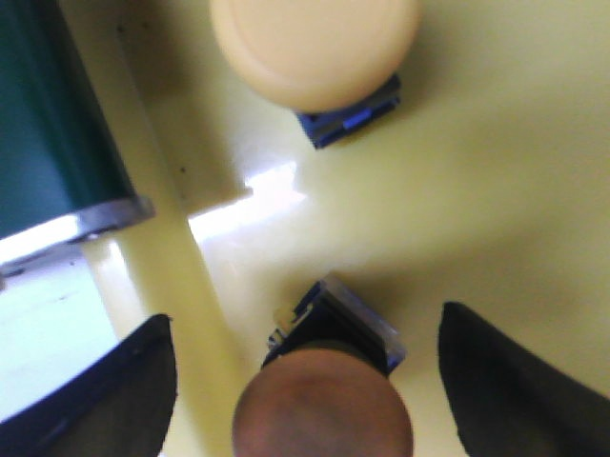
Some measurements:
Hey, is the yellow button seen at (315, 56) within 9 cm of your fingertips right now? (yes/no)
yes
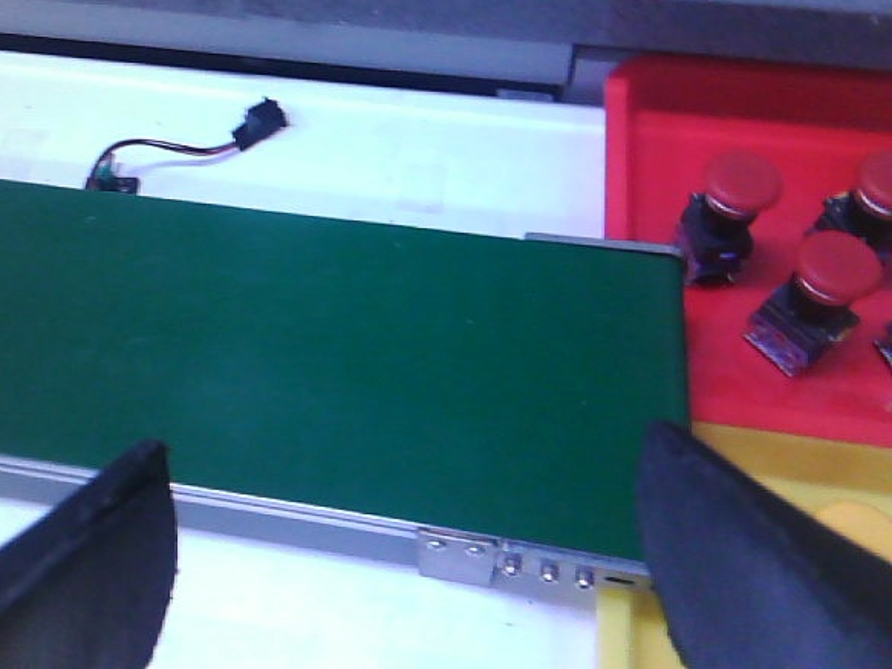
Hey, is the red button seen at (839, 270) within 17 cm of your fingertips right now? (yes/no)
no
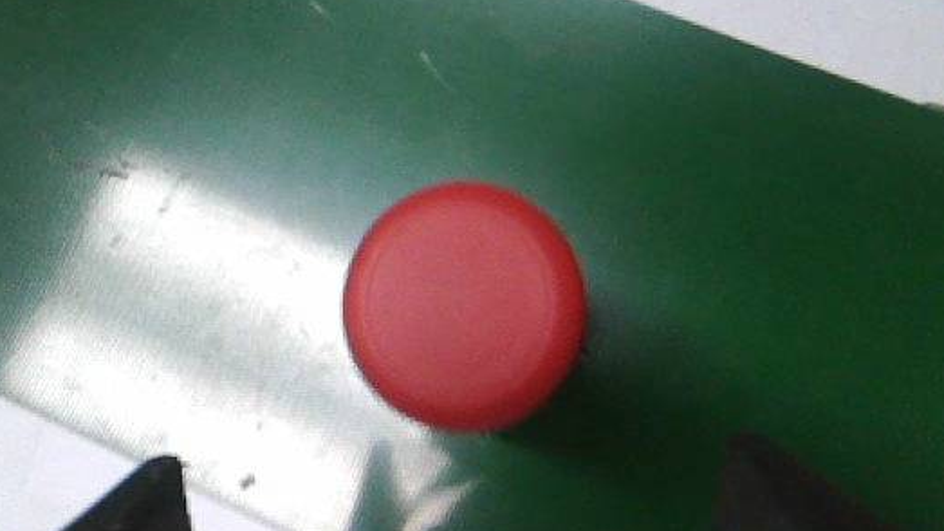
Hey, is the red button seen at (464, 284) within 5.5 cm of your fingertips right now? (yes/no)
yes
